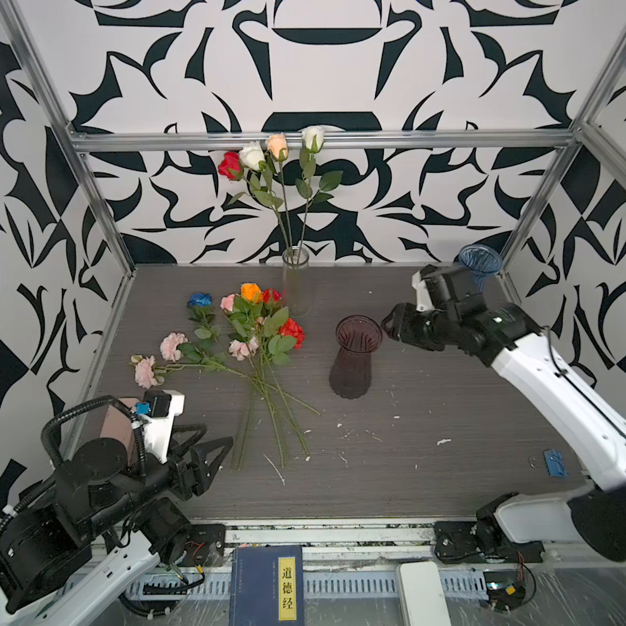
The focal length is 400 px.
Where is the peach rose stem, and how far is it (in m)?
(277, 145), 0.884 m
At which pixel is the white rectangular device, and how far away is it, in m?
(421, 591), 0.664 m
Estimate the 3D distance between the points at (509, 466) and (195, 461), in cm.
69.0
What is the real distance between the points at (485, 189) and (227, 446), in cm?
95.9
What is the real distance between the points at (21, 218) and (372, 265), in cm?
94.1
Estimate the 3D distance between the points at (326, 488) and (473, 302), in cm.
50.2
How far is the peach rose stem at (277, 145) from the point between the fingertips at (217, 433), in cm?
62.3
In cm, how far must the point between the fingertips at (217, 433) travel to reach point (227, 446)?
4.0
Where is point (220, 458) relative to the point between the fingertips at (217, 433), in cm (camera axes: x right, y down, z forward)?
1.4, 2.3, -4.4
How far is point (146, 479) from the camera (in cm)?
51.8
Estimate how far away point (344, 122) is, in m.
0.95
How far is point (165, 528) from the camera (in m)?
0.65
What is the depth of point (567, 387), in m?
0.47
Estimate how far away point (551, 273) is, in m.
1.05
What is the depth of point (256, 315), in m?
1.06
